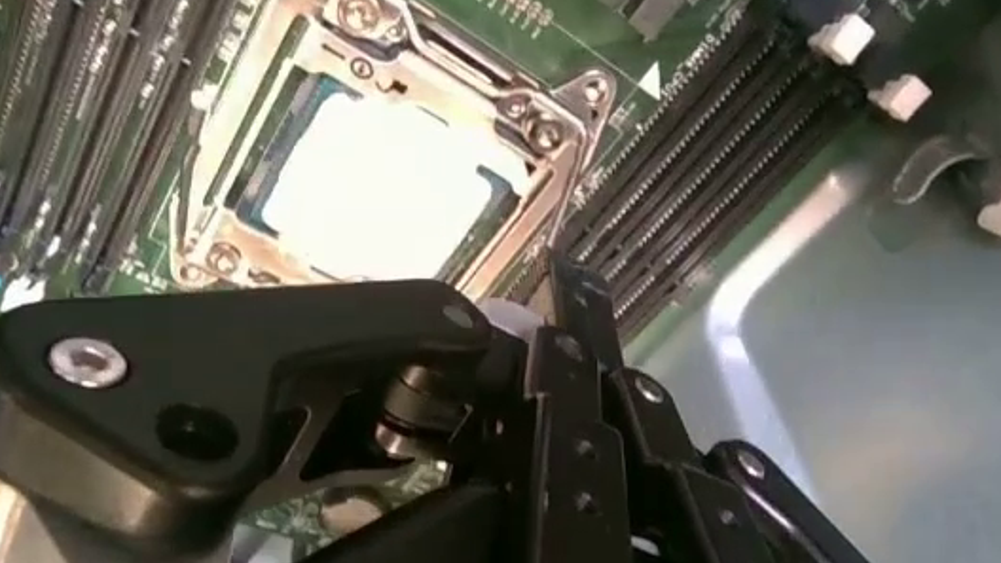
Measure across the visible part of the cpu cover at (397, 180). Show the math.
Physical size ≈ 7.9 cm
Endpoints: (233, 63), (516, 266)
Apparent size = sqrt((516 - 233)^2 + (266 - 63)^2) = 348 px
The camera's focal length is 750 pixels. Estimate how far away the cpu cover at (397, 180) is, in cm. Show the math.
Distance = focal length * physical size / apparent size = 750 * 7.9 / 348 = 17.0 cm
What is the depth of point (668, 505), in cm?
9.4
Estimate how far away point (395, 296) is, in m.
0.103
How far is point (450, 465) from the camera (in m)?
0.108
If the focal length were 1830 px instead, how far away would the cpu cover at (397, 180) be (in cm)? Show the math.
Distance = focal length * physical size / apparent size = 1830 * 7.9 / 348 = 41.5 cm
